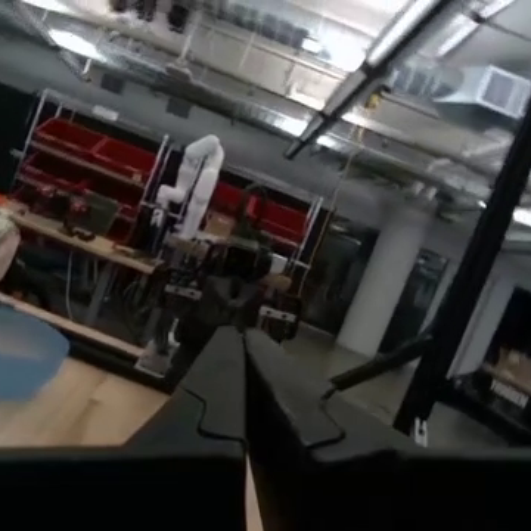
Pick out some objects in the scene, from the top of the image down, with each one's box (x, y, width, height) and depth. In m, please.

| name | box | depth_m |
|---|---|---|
| metal shelving rack | [10, 90, 161, 149] | 3.845 |
| red storage bin | [35, 118, 71, 40] | 3.686 |
| red storage bin | [93, 139, 62, 44] | 3.723 |
| red storage bin | [19, 153, 56, 37] | 3.643 |
| wooden workbench | [6, 202, 150, 72] | 2.847 |
| cardboard box | [261, 273, 31, 21] | 0.653 |

